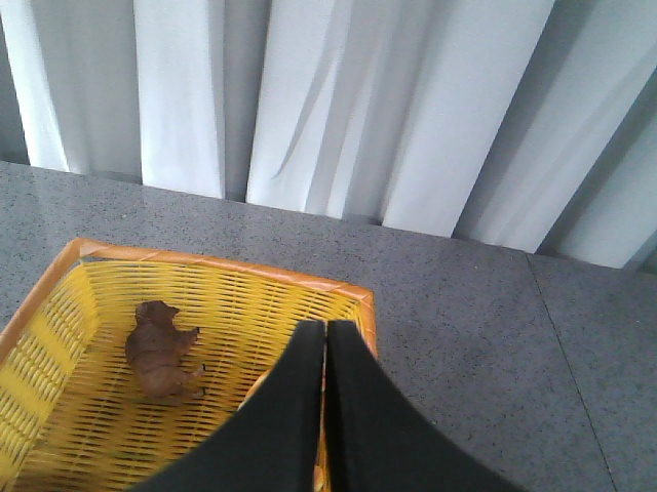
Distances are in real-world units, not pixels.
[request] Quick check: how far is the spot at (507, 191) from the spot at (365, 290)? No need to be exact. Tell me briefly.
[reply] About 26cm apart.
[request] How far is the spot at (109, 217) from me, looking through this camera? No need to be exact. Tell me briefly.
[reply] I'd say 59cm.
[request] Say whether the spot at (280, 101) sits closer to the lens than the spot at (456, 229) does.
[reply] yes
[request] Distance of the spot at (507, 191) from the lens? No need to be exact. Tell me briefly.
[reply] About 64cm from the camera.
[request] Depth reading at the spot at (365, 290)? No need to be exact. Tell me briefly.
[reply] Around 50cm.
